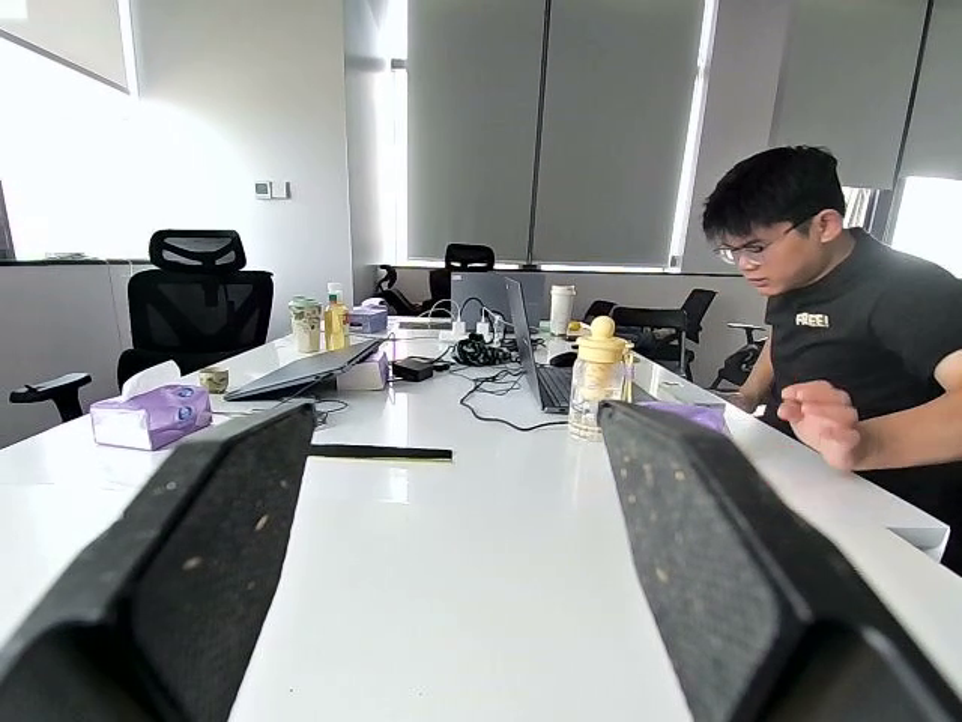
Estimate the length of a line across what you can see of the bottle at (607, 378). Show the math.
True span ≈ 8.7 cm
Edge pixels: (572, 375), (631, 381)
Apparent span = sqrt((631 - 572)^2 + (381 - 375)^2) = 59 px
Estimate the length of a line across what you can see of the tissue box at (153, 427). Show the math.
True span ≈ 7.9 cm
Edge pixels: (145, 393), (159, 447)
Apparent span = sqrt((159 - 145)^2 + (447 - 393)^2) = 56 px
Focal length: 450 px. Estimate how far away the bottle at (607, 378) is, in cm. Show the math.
Distance = focal length * true span / apparent span = 450 * 8.7 / 59 = 66.4 cm
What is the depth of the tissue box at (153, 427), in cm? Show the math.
Distance = focal length * true span / apparent span = 450 * 7.9 / 56 = 63.5 cm
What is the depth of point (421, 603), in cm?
36.2
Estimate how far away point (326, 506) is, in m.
0.49
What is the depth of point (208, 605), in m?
0.06
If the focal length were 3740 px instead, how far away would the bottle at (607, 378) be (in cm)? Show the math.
Distance = focal length * true span / apparent span = 3740 * 8.7 / 59 = 551.5 cm
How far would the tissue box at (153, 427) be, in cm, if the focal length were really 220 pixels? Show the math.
Distance = focal length * true span / apparent span = 220 * 7.9 / 56 = 31.0 cm
